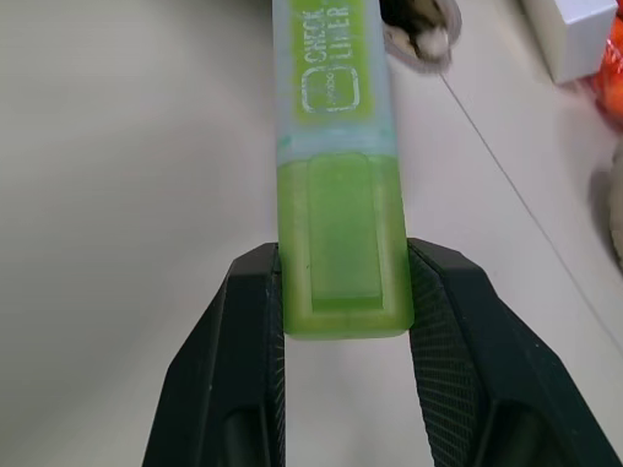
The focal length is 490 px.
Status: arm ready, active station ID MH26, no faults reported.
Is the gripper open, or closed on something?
Closed on a green object
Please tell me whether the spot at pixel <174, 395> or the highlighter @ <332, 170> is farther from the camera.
The highlighter @ <332, 170>.
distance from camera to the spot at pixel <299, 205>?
9.2 cm.
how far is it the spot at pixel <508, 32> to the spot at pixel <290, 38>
35.7 cm.
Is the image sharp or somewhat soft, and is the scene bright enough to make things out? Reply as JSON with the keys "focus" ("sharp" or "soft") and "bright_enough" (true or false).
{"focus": "soft", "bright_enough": true}
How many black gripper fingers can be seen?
Two
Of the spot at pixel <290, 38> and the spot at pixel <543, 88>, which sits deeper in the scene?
The spot at pixel <543, 88>.
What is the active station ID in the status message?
The active station ID is MH26.
